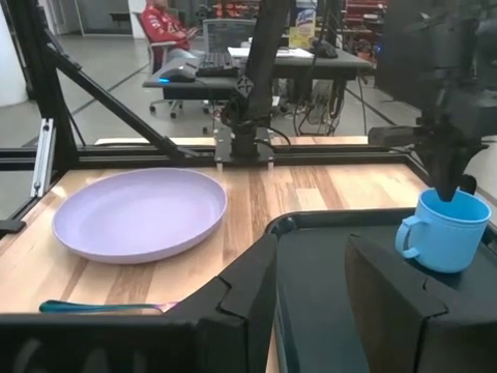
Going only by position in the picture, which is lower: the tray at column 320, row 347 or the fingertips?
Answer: the tray at column 320, row 347
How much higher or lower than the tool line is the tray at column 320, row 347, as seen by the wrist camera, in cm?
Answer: 21.8 centimetres down
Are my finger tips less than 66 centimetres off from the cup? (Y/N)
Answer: Y
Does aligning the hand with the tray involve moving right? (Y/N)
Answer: Y
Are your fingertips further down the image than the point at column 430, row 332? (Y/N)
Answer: N
